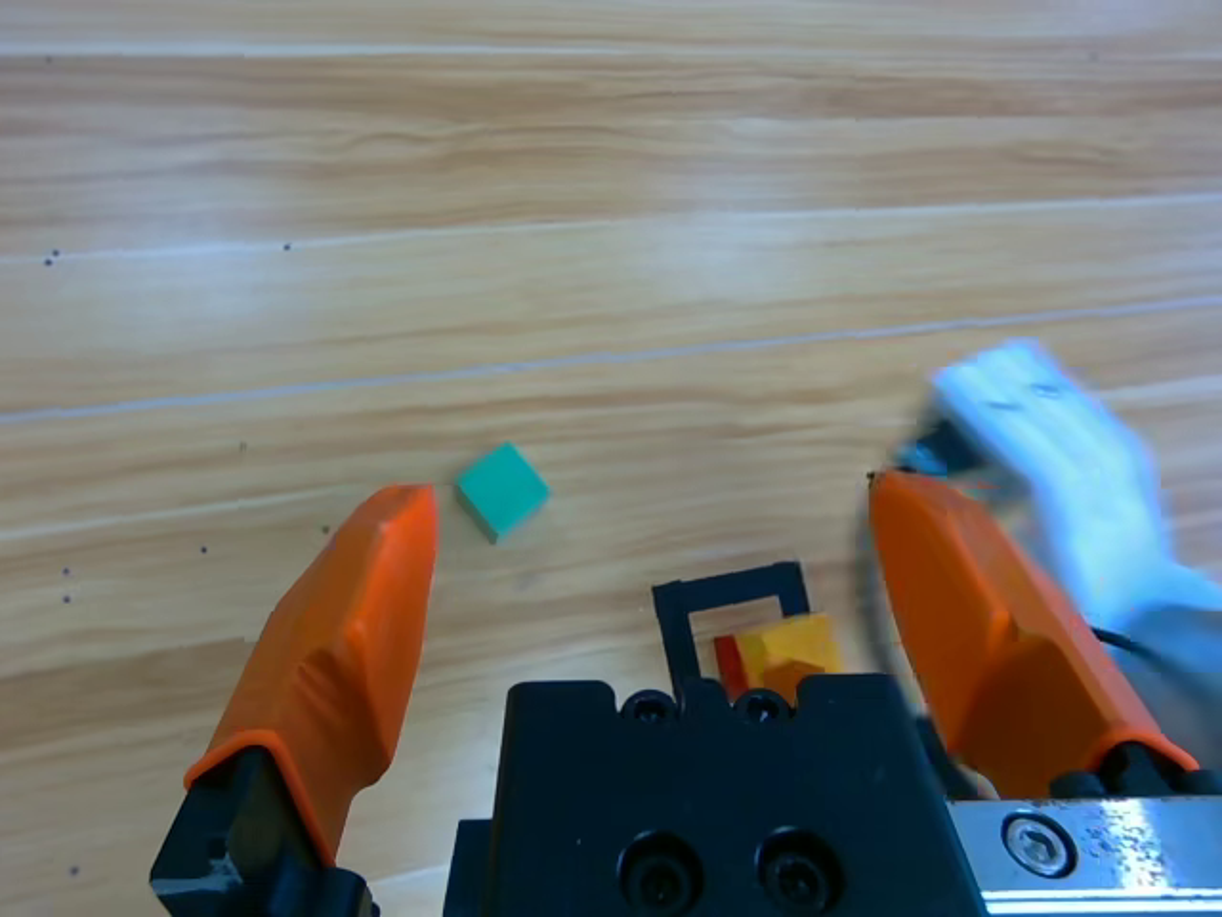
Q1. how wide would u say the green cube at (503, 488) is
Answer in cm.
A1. 4.4

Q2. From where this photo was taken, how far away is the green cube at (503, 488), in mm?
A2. 430

